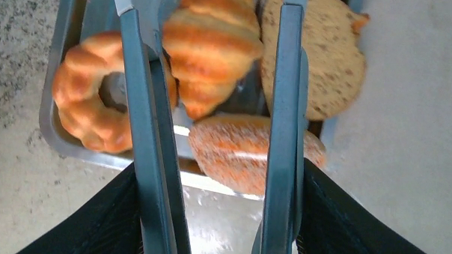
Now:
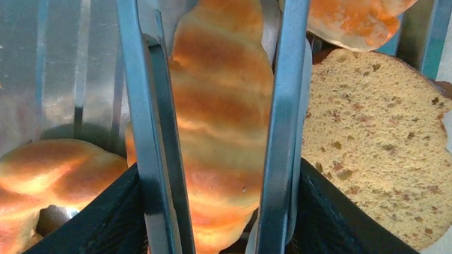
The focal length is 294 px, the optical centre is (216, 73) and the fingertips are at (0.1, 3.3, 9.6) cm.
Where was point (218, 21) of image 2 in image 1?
out of view
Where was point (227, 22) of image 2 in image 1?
out of view
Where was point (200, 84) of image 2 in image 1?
out of view
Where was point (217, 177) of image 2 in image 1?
[213, 36]
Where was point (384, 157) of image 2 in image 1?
[319, 52]
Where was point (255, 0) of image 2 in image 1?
out of view
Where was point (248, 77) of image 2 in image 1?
out of view
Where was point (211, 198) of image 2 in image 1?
[209, 49]
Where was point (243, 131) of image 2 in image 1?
[231, 14]
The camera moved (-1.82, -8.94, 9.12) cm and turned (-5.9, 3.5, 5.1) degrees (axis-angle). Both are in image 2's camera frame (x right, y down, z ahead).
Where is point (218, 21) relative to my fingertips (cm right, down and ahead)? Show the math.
Match in image 1: out of view, so can't triangulate
Depth ≈ 13.1 cm
Right of the camera = (x − centre x) × depth / focal length = (218 − 216) × 13.1 / 294 = 0.1 cm
Down from the camera = (y − centre y) × depth / focal length = (21 − 73) × 13.1 / 294 = -2.3 cm
From the fingertips = (right, down, depth) − fingertips = (0.1, -2.3, 13.1) − (0.1, 3.3, 9.6) = (0.0, -5.6, 3.5) cm
Between the fingers? no
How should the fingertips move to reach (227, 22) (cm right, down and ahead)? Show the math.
Match in image 1: out of view, so can't triangulate
Depth ≈ 13.1 cm
Right of the camera = (x − centre x) × depth / focal length = (227 − 216) × 13.1 / 294 = 0.5 cm
Down from the camera = (y − centre y) × depth / focal length = (22 − 73) × 13.1 / 294 = -2.3 cm
From the fingertips = (right, down, depth) − fingertips = (0.5, -2.3, 13.1) − (0.1, 3.3, 9.6) = (0.4, -5.6, 3.5) cm
Between the fingers? no
